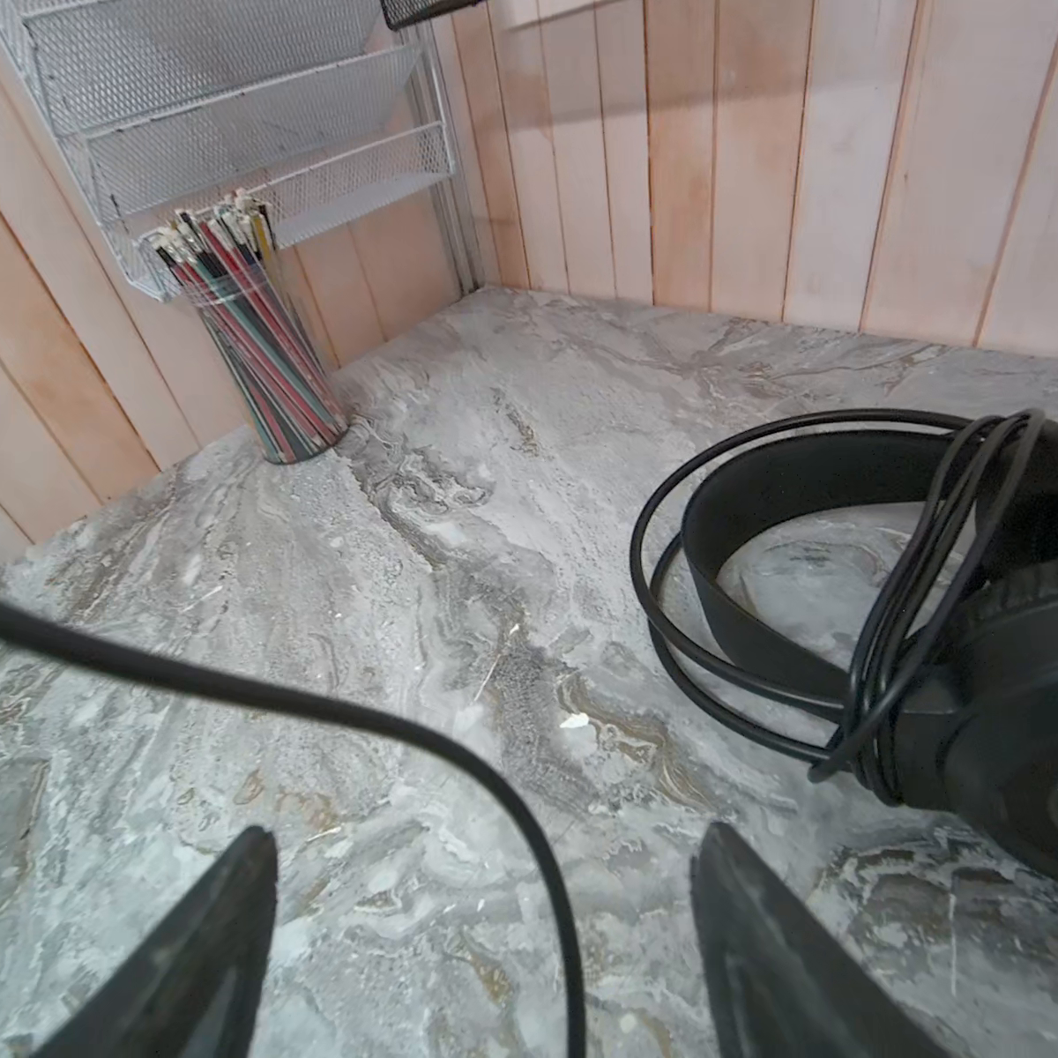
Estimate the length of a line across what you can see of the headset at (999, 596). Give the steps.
Actual size: about 14.3 cm
Edge pixels: (999, 417), (999, 845)
Size in pixels = 845 - 417 = 428 px
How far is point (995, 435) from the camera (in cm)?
22.2
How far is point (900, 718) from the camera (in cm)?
17.2
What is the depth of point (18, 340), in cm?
55.2
